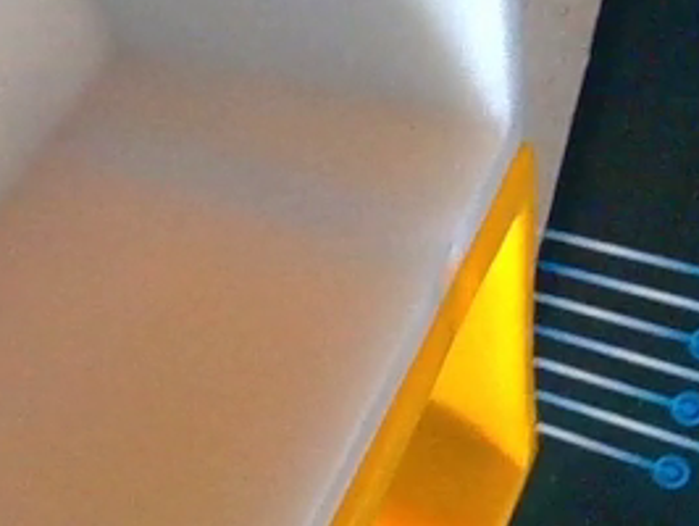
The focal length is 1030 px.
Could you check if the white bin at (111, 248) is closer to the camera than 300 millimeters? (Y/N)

Y

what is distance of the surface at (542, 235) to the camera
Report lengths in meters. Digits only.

0.607

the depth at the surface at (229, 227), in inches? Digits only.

6.5

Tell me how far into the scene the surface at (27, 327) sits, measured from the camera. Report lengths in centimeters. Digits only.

15.9

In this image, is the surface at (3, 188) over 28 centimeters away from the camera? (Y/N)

N

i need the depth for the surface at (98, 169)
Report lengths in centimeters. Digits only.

17.5

